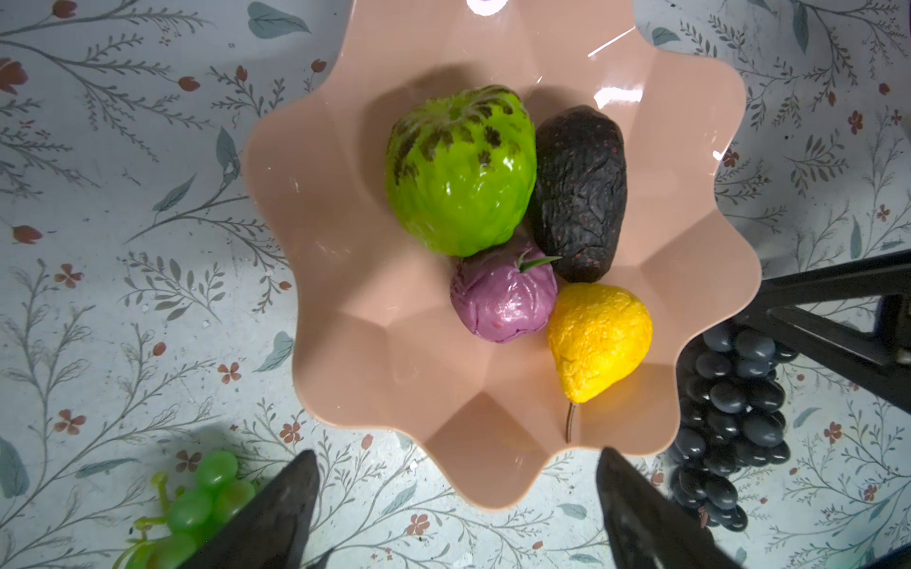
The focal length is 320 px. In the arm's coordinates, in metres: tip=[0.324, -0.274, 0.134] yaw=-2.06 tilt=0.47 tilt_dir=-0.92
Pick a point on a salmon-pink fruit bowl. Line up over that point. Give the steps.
Salmon-pink fruit bowl: at (394, 366)
Going straight down, the gripper lands at: (423, 374)
Error right in the image ≈ -0.017 m
Error up in the image ≈ 0.006 m
Image right, in the arm's axes = (cos(yaw), sin(yaw)) = (cos(-2.06), sin(-2.06)) = (-0.470, -0.883)
Image up, in the arm's axes = (-sin(yaw), cos(yaw)) = (0.883, -0.470)
Move = error right × image right + error up × image up = -0.017 × (-0.470, -0.883) + 0.006 × (0.883, -0.470) = (0.013, 0.012) m
Target = tip + move = (0.324, -0.274) + (0.013, 0.012) = (0.337, -0.262) m
Length of the move = √(0.013² + 0.012²) = 0.018 m
Already lined up (within 0.02 m)? 0.018 < 0.02, so yes
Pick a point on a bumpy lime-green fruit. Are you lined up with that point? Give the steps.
Bumpy lime-green fruit: at (460, 152)
Going straight down, the gripper lands at: (423, 374)
Error right in the image ≈ 0.009 m
Error up in the image ≈ 0.098 m
Image right, in the arm's axes = (cos(yaw), sin(yaw)) = (cos(-2.06), sin(-2.06)) = (-0.470, -0.883)
Image up, in the arm's axes = (-sin(yaw), cos(yaw)) = (0.883, -0.470)
Move = error right × image right + error up × image up = 0.009 × (-0.470, -0.883) + 0.098 × (0.883, -0.470) = (0.082, -0.054) m
Target = tip + move = (0.324, -0.274) + (0.082, -0.054) = (0.406, -0.328) m
Length of the move = √(0.082² + (-0.054)²) = 0.098 m
Lined up (within 0.02 m)? 0.098 ≥ 0.02, so no
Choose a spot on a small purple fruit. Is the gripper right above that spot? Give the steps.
Small purple fruit: at (504, 283)
Going straight down, the gripper lands at: (423, 374)
Error right in the image ≈ 0.037 m
Error up in the image ≈ 0.048 m
Image right, in the arm's axes = (cos(yaw), sin(yaw)) = (cos(-2.06), sin(-2.06)) = (-0.470, -0.883)
Image up, in the arm's axes = (-sin(yaw), cos(yaw)) = (0.883, -0.470)
Move = error right × image right + error up × image up = 0.037 × (-0.470, -0.883) + 0.048 × (0.883, -0.470) = (0.025, -0.055) m
Target = tip + move = (0.324, -0.274) + (0.025, -0.055) = (0.349, -0.329) m
Length of the move = √(0.025² + (-0.055)²) = 0.060 m
Lined up (within 0.02 m)? 0.060 ≥ 0.02, so no
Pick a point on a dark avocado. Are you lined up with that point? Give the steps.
Dark avocado: at (577, 208)
Going straight down, the gripper lands at: (423, 374)
Error right in the image ≈ 0.076 m
Error up in the image ≈ 0.083 m
Image right, in the arm's axes = (cos(yaw), sin(yaw)) = (cos(-2.06), sin(-2.06)) = (-0.470, -0.883)
Image up, in the arm's axes = (-sin(yaw), cos(yaw)) = (0.883, -0.470)
Move = error right × image right + error up × image up = 0.076 × (-0.470, -0.883) + 0.083 × (0.883, -0.470) = (0.038, -0.106) m
Target = tip + move = (0.324, -0.274) + (0.038, -0.106) = (0.362, -0.380) m
Length of the move = √(0.038² + (-0.106)²) = 0.113 m
Lined up (within 0.02 m)? 0.113 ≥ 0.02, so no
